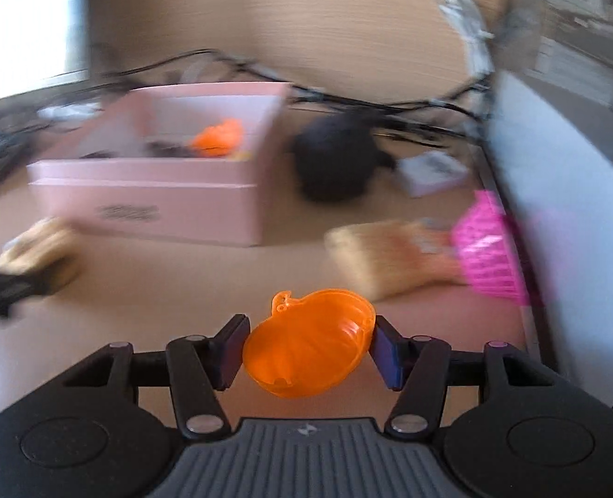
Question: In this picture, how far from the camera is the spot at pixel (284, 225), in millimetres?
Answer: About 268 millimetres.

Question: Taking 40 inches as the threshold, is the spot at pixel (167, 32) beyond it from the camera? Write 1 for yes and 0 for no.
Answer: 0

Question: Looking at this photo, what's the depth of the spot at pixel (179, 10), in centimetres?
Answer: The camera is 40.0 centimetres from the spot at pixel (179, 10).

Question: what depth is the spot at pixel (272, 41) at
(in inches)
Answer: 16.1 inches or so.

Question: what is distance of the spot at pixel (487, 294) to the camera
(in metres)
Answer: Its depth is about 0.207 metres.

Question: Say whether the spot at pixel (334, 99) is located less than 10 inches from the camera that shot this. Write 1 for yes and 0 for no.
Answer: 0

